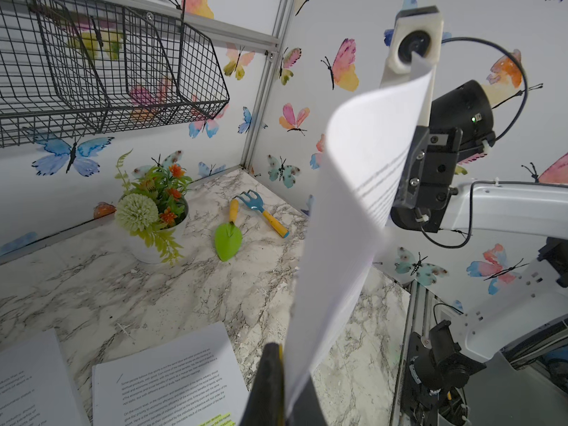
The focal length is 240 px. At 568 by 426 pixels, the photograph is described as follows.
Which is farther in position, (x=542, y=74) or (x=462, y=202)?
(x=542, y=74)

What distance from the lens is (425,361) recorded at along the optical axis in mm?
517

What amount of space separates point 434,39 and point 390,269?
0.77 m

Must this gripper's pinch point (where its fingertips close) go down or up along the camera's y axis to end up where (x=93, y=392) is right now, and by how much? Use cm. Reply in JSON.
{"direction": "down", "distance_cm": 18.8}

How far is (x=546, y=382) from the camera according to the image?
0.69 meters

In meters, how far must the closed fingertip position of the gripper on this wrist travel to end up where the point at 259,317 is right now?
0.45

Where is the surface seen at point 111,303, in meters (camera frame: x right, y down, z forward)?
(-0.318, 0.157, 0.423)

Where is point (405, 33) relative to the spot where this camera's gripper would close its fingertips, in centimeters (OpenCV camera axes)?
(9.2, -17.4, 8.6)

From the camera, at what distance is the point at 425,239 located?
0.75m

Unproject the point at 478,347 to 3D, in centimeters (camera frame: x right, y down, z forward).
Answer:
(32.7, 21.3, 41.4)

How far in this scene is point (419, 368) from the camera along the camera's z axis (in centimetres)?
52.5

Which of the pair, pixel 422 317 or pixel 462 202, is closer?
pixel 462 202

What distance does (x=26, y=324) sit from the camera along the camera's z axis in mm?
357

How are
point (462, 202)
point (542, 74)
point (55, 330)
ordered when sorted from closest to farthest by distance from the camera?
1. point (462, 202)
2. point (55, 330)
3. point (542, 74)

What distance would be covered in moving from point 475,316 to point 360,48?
0.65m

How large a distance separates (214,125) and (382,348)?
2.415ft

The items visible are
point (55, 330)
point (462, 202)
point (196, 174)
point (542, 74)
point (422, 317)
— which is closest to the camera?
point (462, 202)

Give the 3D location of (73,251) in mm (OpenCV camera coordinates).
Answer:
(-427, 73, 464)

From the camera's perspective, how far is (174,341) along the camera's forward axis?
16.44 inches

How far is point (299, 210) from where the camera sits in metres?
0.94

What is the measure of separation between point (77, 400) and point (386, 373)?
1.854 feet

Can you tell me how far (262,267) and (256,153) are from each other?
503 mm

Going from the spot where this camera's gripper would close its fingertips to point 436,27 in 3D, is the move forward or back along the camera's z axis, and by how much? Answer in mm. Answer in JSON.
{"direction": "forward", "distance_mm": 79}

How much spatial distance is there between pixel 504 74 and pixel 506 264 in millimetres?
445

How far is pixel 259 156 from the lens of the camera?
96.7 cm

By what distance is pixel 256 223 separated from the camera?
2.387 feet
